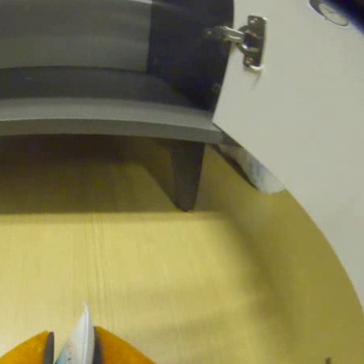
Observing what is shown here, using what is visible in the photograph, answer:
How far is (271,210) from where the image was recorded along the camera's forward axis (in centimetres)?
37.6

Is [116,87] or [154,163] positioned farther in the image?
[154,163]

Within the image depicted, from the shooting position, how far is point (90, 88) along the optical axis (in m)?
0.260

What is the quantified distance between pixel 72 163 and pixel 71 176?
30 millimetres

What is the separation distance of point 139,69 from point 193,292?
430mm

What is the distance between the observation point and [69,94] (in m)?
0.228

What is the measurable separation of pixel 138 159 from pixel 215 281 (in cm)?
21.6

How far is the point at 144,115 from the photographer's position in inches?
8.34

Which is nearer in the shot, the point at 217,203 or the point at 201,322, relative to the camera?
the point at 201,322

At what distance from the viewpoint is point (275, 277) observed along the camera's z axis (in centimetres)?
27.1

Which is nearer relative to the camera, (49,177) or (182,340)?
(182,340)

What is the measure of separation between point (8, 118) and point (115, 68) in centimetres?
32.1

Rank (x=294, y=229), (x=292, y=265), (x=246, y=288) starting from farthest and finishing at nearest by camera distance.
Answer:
1. (x=294, y=229)
2. (x=292, y=265)
3. (x=246, y=288)

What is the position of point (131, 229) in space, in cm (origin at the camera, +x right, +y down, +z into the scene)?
(-5.0, 5.5, 25.7)

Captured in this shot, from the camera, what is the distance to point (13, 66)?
13.81 inches

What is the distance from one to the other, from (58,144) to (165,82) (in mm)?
195

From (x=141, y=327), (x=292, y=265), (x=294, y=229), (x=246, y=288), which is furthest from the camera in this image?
(x=294, y=229)

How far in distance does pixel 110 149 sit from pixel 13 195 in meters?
0.166

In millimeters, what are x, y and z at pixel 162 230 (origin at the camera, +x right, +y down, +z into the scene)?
(-20, 58, 269)

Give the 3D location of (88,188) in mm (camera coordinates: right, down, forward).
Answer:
(-106, 7, 289)

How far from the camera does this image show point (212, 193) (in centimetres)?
35.6

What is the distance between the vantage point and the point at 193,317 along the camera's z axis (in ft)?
0.646

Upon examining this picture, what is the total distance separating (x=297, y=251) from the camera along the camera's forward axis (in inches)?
12.73
